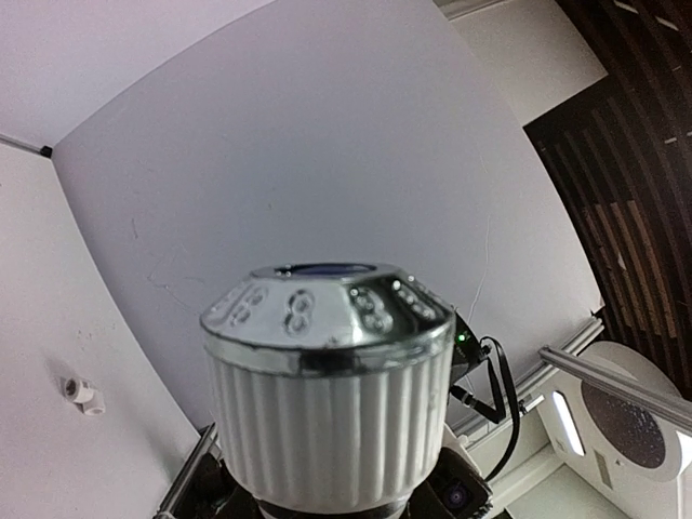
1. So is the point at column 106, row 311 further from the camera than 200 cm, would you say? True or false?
False.
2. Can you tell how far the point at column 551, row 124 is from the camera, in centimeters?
Maybe 193 cm.
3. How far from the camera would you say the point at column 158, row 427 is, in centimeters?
I'd estimate 57 cm.
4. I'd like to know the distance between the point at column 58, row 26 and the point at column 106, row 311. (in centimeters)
Just about 54 cm.
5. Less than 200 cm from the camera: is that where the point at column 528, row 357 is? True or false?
True.
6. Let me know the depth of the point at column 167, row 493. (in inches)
It's 18 in away.
